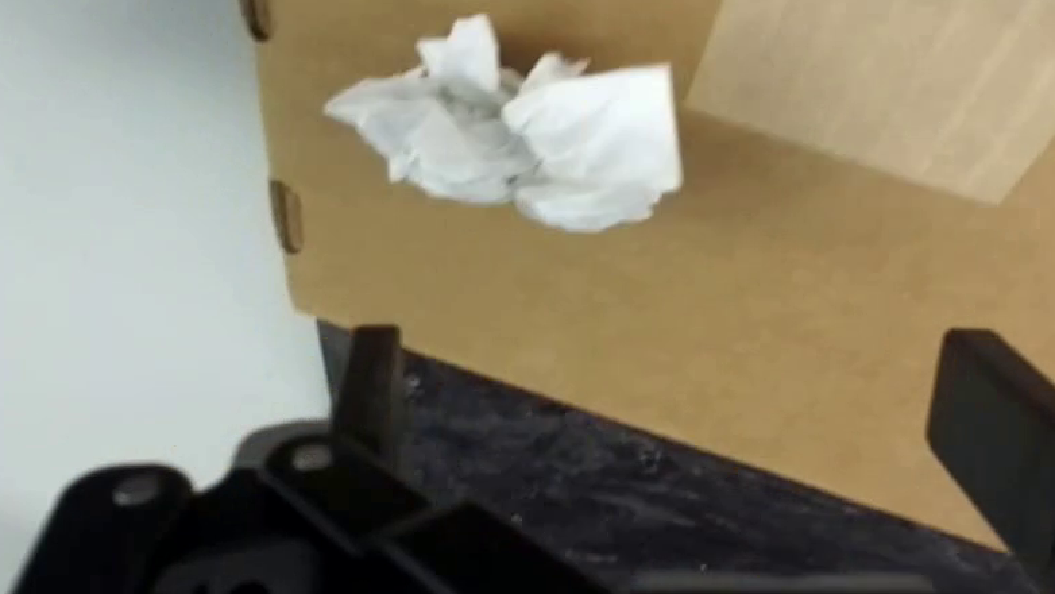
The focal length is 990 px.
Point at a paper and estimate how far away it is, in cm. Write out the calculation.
Position in the image: (553, 138)
Endpoints: (367, 80), (680, 166)
Span in the image = √((680 - 367)² + (166 - 80)²) = 325 px
True span ≈ 7.1 cm
Distance = focal length · true span / span in the image = 990 · 7.1 / 325 = 21.6 cm
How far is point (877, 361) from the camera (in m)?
0.283
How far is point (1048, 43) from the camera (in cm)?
19.4
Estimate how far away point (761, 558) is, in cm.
56.8
